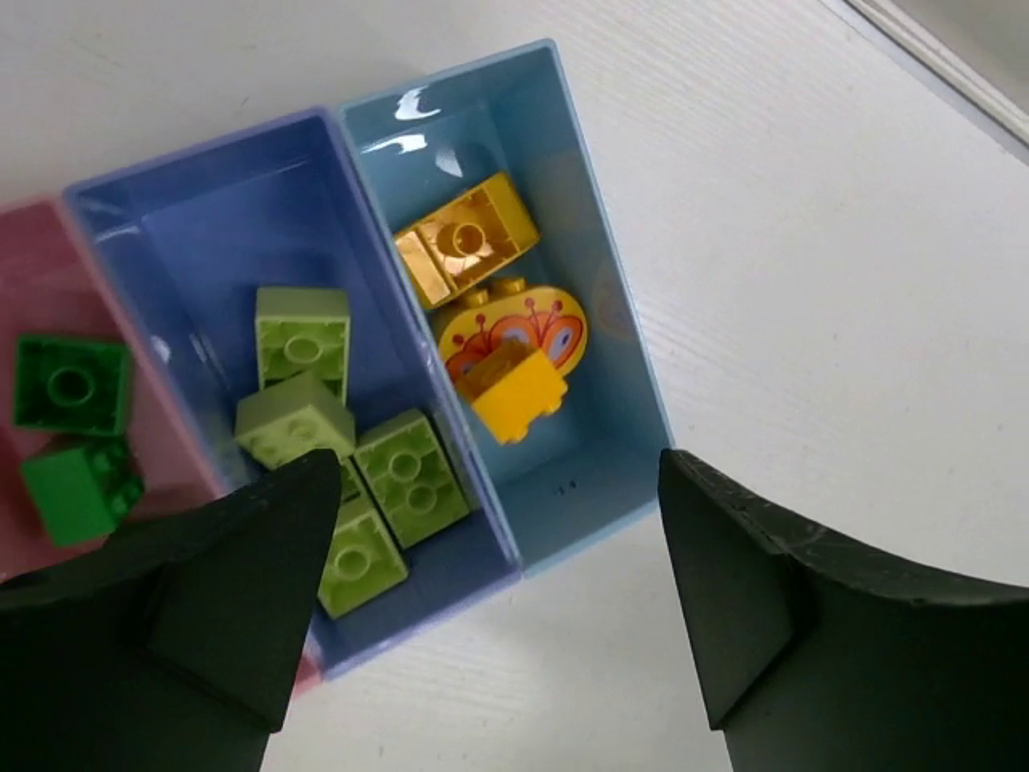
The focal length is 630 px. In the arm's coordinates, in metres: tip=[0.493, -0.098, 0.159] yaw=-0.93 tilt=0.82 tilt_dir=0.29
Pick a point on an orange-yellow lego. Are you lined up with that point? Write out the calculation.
Orange-yellow lego: at (516, 386)
Spot straight below the gripper: (403, 398)
Offset right in the picture: about 0.030 m
Offset up in the picture: about 0.010 m
Picture right, in the arm's axes = (cos(yaw), sin(yaw)) = (cos(-0.93), sin(-0.93)) = (0.598, -0.802)
Picture up, in the arm's axes = (-sin(yaw), cos(yaw)) = (0.802, 0.598)
Move = offset right * picture right + offset up * picture up = 0.030 * (0.598, -0.802) + 0.010 * (0.802, 0.598) = (0.026, -0.018) m
New position = tip + move = (0.493, -0.098) + (0.026, -0.018) = (0.519, -0.116) m
Length of the move = sqrt(0.026^2 + (-0.018)^2) = 0.032 m
Lined up (within 0.02 m)? 0.032 >= 0.02, so no
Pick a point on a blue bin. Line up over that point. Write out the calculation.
Blue bin: at (430, 137)
Spot straight below the gripper: (403, 398)
Offset right in the picture: about 0.014 m
Offset up in the picture: about 0.107 m
Picture right, in the arm's axes = (cos(yaw), sin(yaw)) = (cos(-0.93), sin(-0.93)) = (0.598, -0.802)
Picture up, in the arm's axes = (-sin(yaw), cos(yaw)) = (0.802, 0.598)
Move = offset right * picture right + offset up * picture up = 0.014 * (0.598, -0.802) + 0.107 * (0.802, 0.598) = (0.094, 0.053) m
New position = tip + move = (0.493, -0.098) + (0.094, 0.053) = (0.587, -0.045) m
Length of the move = sqrt(0.094^2 + 0.053^2) = 0.108 m
Already lined up (within 0.02 m)? 0.108 >= 0.02, so no
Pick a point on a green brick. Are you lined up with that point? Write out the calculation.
Green brick: at (73, 381)
Spot straight below the gripper: (403, 398)
Offset right in the picture: about -0.115 m
Offset up in the picture: about 0.015 m
Picture right, in the arm's axes = (cos(yaw), sin(yaw)) = (cos(-0.93), sin(-0.93)) = (0.598, -0.802)
Picture up, in the arm's axes = (-sin(yaw), cos(yaw)) = (0.802, 0.598)
Move = offset right * picture right + offset up * picture up = -0.115 * (0.598, -0.802) + 0.015 * (0.802, 0.598) = (-0.057, 0.101) m
New position = tip + move = (0.493, -0.098) + (-0.057, 0.101) = (0.436, 0.003) m
Length of the move = sqrt((-0.057)^2 + 0.101^2) = 0.116 m
Lined up (within 0.02 m)? 0.116 >= 0.02, so no
